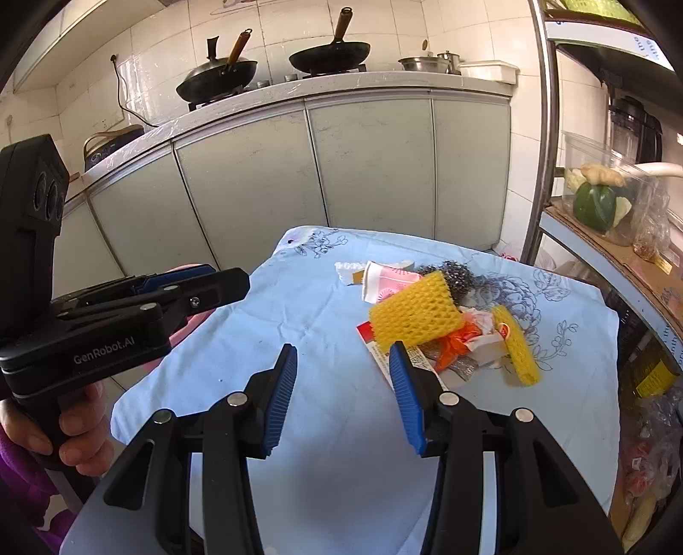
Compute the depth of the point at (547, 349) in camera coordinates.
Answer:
219 mm
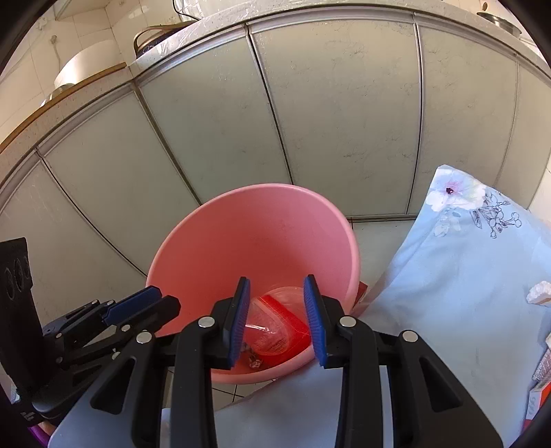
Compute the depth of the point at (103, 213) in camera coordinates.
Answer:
399 mm
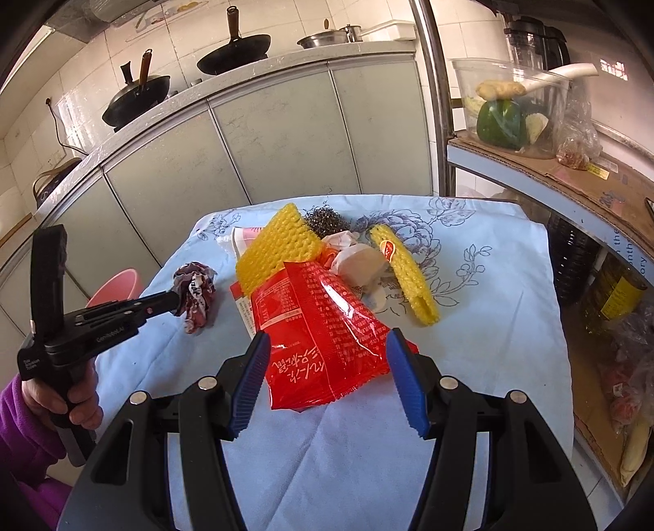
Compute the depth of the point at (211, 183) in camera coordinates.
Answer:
701 mm
